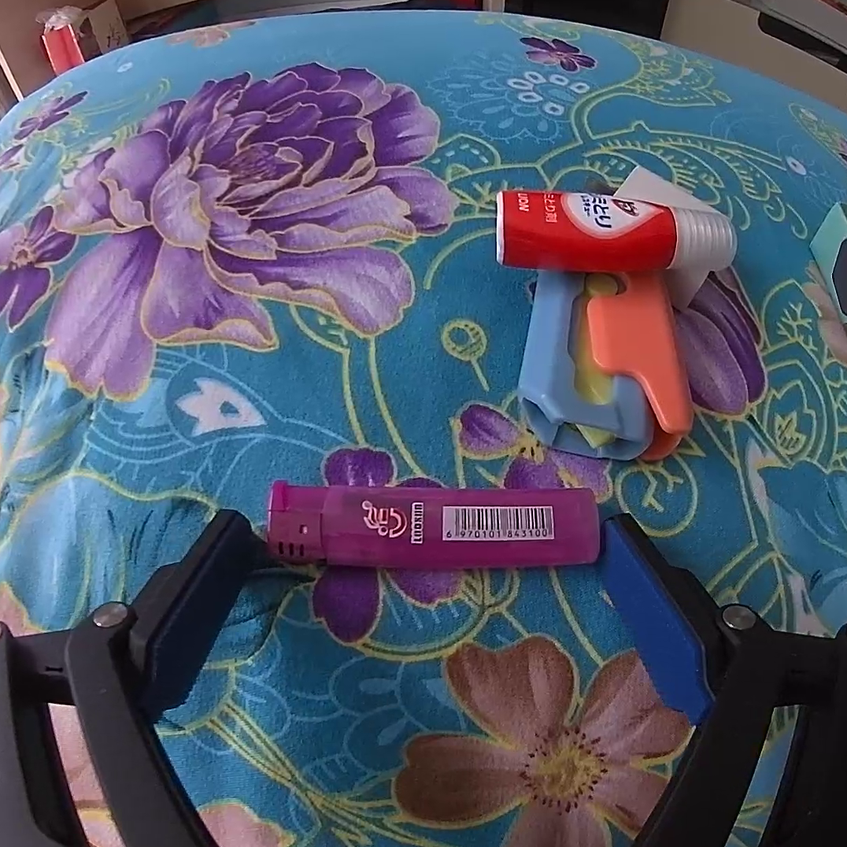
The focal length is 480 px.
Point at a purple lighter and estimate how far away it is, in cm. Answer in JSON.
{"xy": [379, 527], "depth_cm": 10.7}
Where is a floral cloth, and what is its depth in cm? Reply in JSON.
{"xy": [212, 271], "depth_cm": 16.0}
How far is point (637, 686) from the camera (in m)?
0.10
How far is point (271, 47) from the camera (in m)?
0.25
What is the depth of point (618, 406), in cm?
11.6
